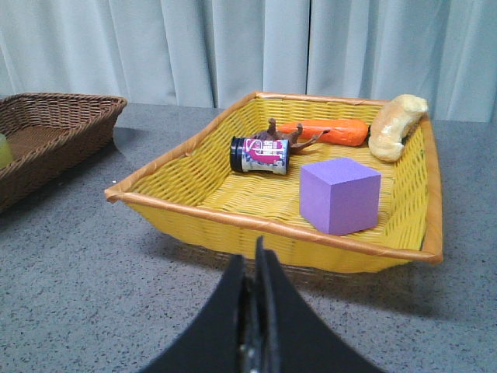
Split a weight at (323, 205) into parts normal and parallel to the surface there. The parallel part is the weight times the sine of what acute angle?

89 deg.

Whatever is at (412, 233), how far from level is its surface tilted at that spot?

57 deg.

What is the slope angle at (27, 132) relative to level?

3 deg.

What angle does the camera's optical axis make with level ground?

30 deg.

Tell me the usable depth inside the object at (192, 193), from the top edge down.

7.1 centimeters.

